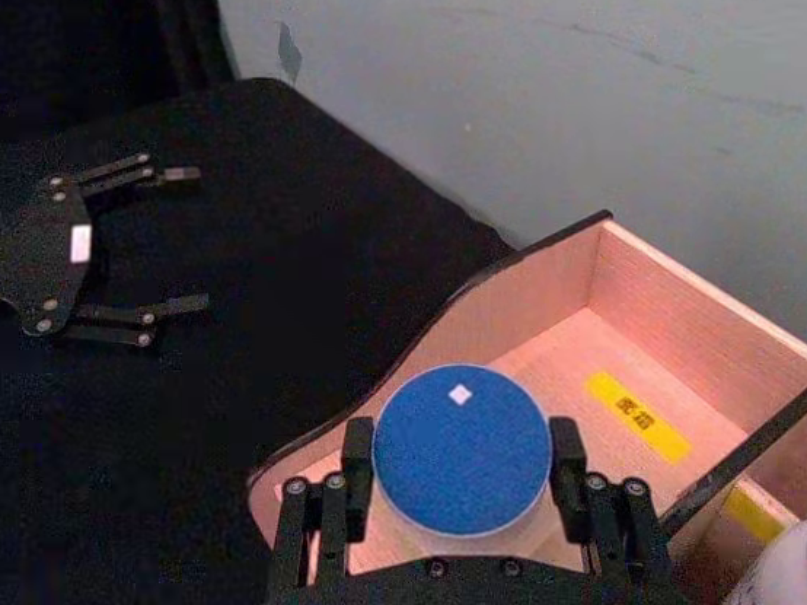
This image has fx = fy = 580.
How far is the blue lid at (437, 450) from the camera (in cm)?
15.2
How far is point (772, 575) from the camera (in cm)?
12.8
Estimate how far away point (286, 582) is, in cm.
11.0
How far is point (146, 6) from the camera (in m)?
0.77
